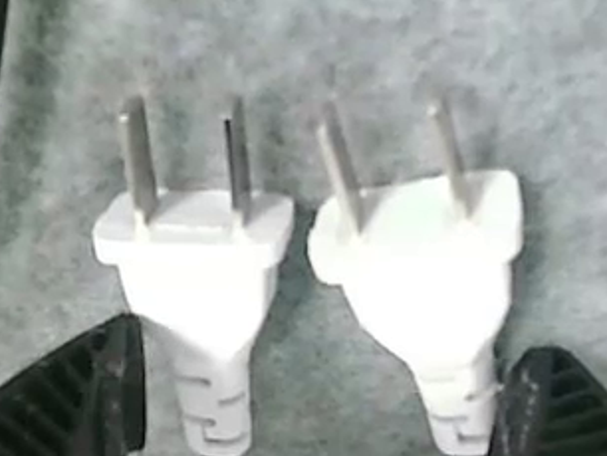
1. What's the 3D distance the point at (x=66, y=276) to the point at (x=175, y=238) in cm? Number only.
3.2
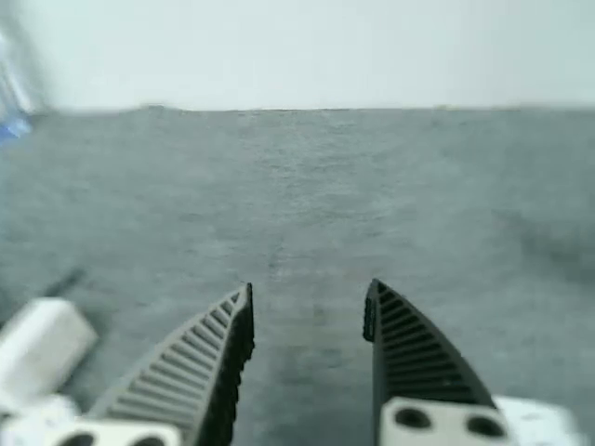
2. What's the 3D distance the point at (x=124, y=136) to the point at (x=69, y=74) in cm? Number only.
8.9
